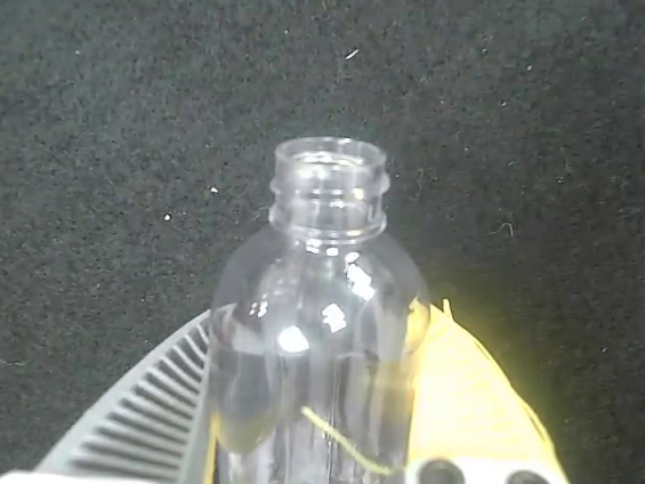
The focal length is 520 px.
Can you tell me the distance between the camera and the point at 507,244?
14.3cm

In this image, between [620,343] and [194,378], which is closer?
[194,378]

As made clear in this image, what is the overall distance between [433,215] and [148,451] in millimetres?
91

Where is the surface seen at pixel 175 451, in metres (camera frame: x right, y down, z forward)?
(-0.025, 0.036, 0.089)

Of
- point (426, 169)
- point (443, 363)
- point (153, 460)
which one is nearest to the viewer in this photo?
point (153, 460)

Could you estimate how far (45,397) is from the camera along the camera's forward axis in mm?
158

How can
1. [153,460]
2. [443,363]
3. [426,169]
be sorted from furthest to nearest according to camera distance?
[426,169]
[443,363]
[153,460]

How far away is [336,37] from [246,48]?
2.3 centimetres

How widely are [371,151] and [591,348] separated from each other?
85 mm

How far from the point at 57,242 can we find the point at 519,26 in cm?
13.5

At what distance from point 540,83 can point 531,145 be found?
1.5cm

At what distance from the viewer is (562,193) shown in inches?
5.50

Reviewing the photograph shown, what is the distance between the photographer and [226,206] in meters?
0.142

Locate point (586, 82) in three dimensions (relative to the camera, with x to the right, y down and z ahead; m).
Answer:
(0.067, -0.040, 0.133)

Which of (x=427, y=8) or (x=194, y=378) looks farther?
(x=427, y=8)

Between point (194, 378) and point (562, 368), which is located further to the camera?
point (562, 368)

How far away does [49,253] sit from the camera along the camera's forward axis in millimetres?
147

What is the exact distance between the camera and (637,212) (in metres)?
0.140

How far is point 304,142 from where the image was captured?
137mm

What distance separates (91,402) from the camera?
15.8 centimetres

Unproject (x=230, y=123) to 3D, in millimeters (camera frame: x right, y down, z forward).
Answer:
(-24, -31, 137)

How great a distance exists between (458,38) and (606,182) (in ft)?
0.179

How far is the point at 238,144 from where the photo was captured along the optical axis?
0.138 m
